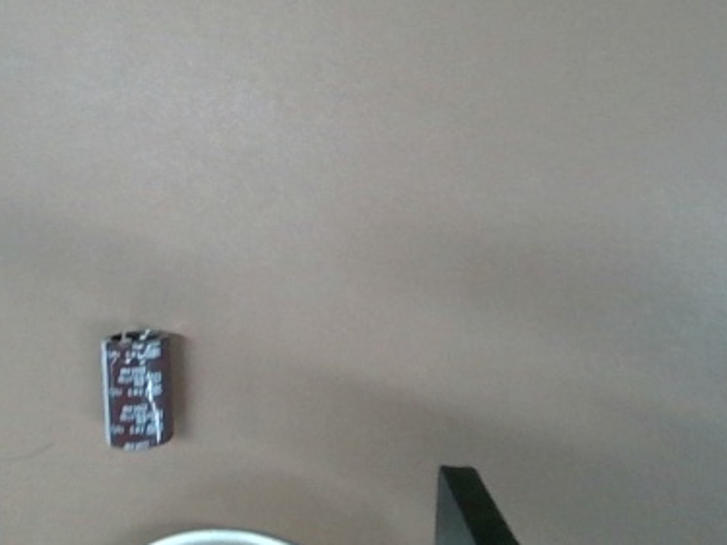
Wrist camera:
**Based on the photo, is the capacitor at (132,357) narrow enough to grip with fingers that open to 2 inches?**
yes

**left or right: which way must the capacitor at (132,357) shift to be centred horizontally in the frame?**
right

